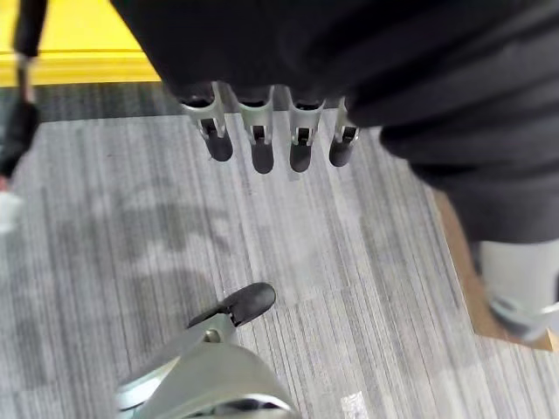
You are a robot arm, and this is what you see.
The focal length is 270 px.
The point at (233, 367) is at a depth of 7.9 inches.
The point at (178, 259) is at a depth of 21.2 inches.
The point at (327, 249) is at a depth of 24.7 inches.
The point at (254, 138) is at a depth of 6.0 inches.
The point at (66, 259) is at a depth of 19.1 inches.
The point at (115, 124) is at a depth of 21.6 inches.
